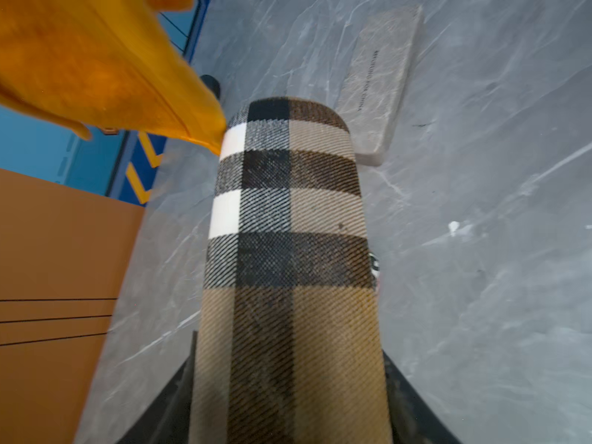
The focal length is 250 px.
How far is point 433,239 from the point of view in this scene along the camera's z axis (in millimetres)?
243

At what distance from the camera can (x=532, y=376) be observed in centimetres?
19.1

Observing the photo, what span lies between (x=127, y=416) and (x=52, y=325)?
220mm

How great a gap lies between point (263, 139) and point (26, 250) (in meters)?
0.567

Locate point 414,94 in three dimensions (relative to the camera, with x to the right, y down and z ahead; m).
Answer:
(0.132, -0.135, 0.282)

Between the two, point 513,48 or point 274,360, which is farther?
point 513,48

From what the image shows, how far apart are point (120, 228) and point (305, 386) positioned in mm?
611

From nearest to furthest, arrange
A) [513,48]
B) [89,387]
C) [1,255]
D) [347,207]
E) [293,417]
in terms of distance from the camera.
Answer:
[293,417] < [347,207] < [513,48] < [1,255] < [89,387]

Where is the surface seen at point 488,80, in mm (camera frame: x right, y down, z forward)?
(186, -129, 245)

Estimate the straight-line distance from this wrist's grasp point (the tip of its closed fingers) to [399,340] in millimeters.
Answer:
185

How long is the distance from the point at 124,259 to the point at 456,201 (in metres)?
0.632

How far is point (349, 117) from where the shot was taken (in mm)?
280

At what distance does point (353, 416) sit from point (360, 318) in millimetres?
23

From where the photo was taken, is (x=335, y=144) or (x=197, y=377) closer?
(x=197, y=377)

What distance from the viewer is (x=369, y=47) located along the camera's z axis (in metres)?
0.284

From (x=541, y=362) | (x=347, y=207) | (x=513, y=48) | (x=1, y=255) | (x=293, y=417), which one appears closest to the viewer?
(x=293, y=417)

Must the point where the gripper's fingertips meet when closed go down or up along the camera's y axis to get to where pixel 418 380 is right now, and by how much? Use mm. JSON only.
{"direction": "down", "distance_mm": 83}

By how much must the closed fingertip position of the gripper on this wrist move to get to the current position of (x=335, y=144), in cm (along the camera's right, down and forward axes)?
(1.8, -7.9, 0.5)

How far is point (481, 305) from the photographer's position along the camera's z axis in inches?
8.44

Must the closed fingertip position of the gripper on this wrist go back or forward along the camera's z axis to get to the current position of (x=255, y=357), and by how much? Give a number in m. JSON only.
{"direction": "back", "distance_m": 0.027}

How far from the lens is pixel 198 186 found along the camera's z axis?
46.2cm

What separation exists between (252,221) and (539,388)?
24.7cm

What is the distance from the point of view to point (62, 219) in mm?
456

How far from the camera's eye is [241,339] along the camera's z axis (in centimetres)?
7.0

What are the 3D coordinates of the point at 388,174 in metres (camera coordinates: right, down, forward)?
(0.102, -0.050, 0.278)

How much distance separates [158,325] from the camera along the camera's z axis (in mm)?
443

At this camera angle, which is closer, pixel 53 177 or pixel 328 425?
pixel 328 425
